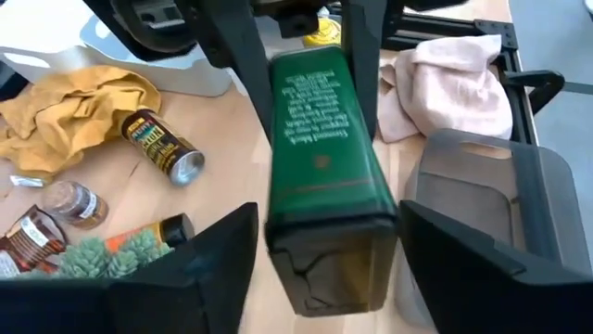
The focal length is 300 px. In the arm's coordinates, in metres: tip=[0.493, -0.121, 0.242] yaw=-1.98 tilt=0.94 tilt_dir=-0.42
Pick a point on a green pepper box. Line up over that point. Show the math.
Green pepper box: at (330, 224)
Where the gripper would land: (323, 219)
Offset right in the image: about -0.004 m
Offset up in the image: about -0.017 m
Image right, in the arm's axes = (cos(yaw), sin(yaw)) = (cos(-1.98), sin(-1.98)) = (-0.398, -0.917)
Image up, in the arm's axes = (-sin(yaw), cos(yaw)) = (0.917, -0.398)
Move = offset right * image right + offset up * image up = -0.004 * (-0.398, -0.917) + (-0.017) * (0.917, -0.398) = (-0.014, 0.010) m
New position = tip + move = (0.493, -0.121) + (-0.014, 0.010) = (0.479, -0.111) m
Distance to move = sqrt((-0.014)^2 + 0.010^2) = 0.017 m
Lined up before the move (within 0.02 m)? 0.017 < 0.02, so yes
